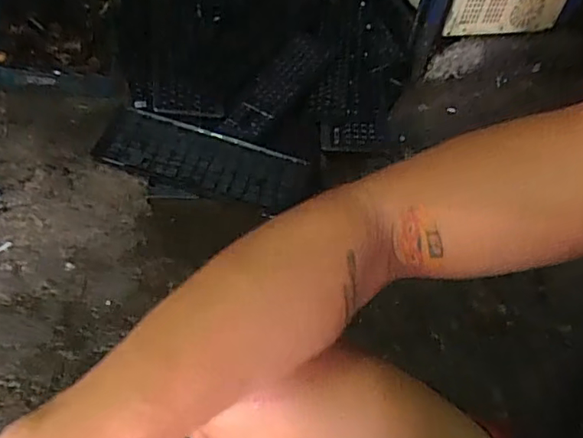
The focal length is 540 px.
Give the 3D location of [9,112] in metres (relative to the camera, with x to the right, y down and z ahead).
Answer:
(-0.621, -0.232, 1.176)

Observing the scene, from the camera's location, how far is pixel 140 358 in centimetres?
25.6

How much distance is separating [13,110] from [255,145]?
543 mm

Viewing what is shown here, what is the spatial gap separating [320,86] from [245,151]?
0.240 m

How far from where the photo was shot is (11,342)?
32.37 inches

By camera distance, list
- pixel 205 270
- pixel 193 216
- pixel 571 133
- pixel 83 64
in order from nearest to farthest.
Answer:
1. pixel 571 133
2. pixel 205 270
3. pixel 193 216
4. pixel 83 64

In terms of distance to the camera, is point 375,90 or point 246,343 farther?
point 375,90

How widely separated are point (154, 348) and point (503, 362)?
30.92 inches

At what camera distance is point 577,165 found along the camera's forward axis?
0.846ft

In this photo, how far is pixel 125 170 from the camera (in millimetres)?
1115

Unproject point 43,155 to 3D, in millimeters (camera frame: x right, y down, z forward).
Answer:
(-517, -132, 1113)

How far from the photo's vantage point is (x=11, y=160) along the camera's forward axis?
110.1 cm

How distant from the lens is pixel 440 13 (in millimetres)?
1341

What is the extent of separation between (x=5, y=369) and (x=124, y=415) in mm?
665

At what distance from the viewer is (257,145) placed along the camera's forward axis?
3.928ft

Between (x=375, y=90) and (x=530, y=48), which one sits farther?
(x=530, y=48)

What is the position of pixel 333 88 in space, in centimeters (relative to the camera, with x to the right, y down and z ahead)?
(9.7, -30.1, 125.2)

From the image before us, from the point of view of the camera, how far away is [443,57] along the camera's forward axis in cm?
143.1

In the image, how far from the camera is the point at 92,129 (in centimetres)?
115.6

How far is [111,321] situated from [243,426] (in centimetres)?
58.9

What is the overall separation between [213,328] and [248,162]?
873mm

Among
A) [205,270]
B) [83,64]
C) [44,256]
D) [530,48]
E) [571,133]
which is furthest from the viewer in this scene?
[530,48]

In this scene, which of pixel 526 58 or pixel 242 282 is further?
pixel 526 58
